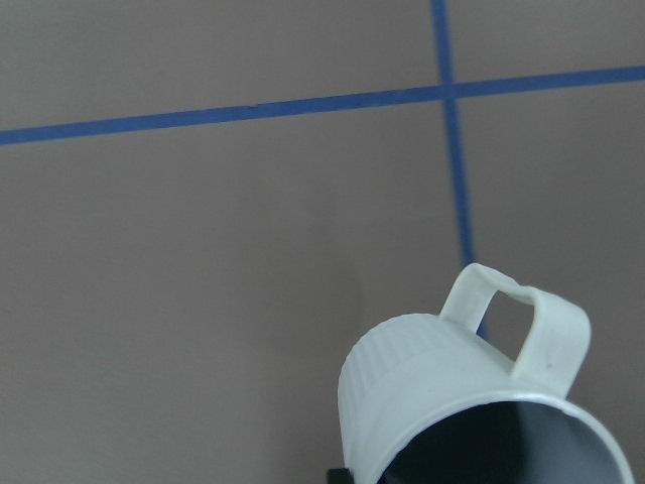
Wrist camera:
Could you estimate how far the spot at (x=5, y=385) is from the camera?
327 mm

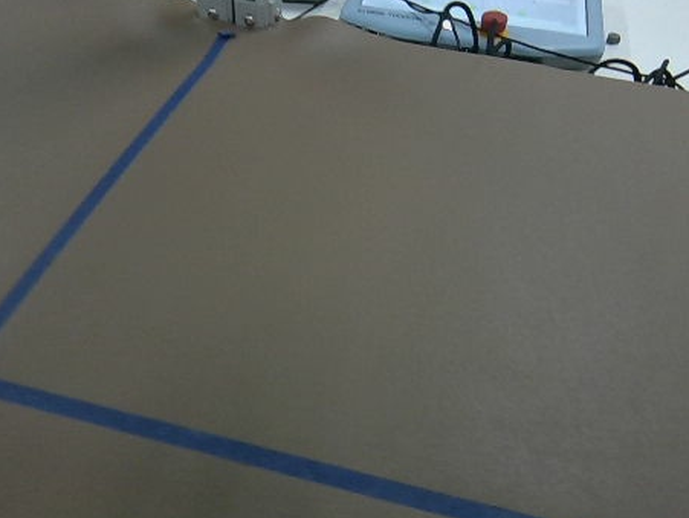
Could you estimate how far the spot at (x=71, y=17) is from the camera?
599 mm

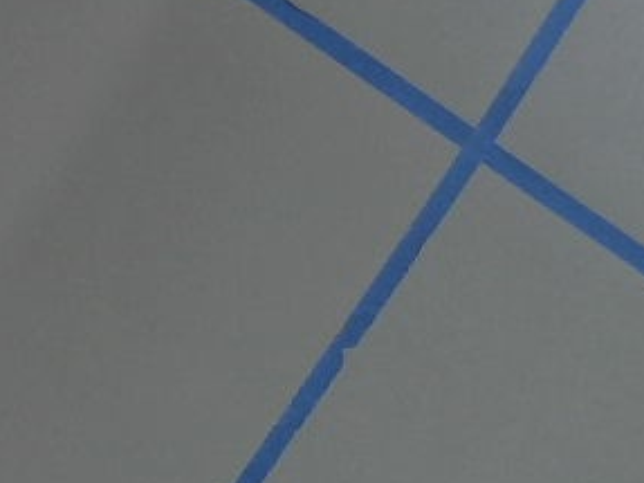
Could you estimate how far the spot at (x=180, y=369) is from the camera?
436 mm

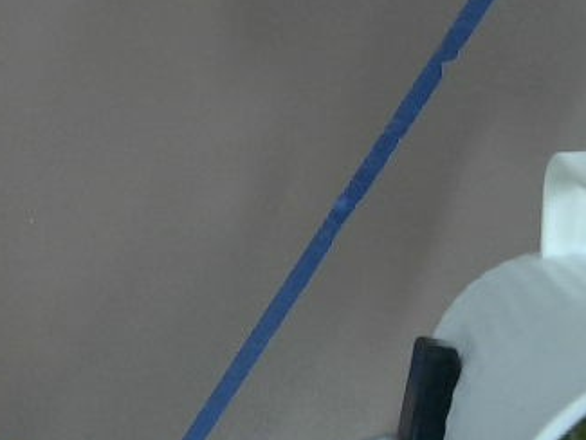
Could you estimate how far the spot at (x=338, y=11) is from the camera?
371 mm

